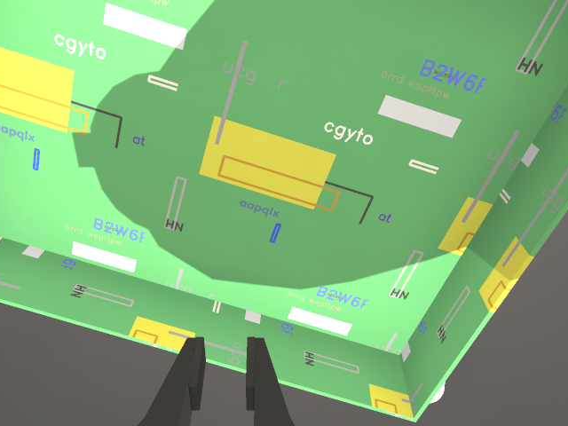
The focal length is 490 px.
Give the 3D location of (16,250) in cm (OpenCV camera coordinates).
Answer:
(-17.6, 2.5, 31.3)

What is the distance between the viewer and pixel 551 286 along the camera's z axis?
32.3cm

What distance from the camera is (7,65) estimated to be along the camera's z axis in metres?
0.264

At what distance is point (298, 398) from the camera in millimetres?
384

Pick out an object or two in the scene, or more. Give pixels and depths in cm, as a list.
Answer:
- bin [261, 169]: 28.9 cm

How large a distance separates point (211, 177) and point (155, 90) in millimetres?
60

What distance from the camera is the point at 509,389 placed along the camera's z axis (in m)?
0.368

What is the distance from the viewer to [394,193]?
293mm

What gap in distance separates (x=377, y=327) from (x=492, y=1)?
8.23 inches

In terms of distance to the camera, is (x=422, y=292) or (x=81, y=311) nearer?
(x=81, y=311)

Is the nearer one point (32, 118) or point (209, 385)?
point (32, 118)

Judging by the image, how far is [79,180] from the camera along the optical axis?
0.297 metres

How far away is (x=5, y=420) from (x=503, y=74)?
1.514ft

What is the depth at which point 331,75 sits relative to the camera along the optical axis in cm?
26.2

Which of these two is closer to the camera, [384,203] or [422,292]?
[384,203]

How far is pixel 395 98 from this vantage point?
26.6cm

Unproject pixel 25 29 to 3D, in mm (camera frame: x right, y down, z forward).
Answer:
(-138, -98, 255)

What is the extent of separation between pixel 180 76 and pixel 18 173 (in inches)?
4.87
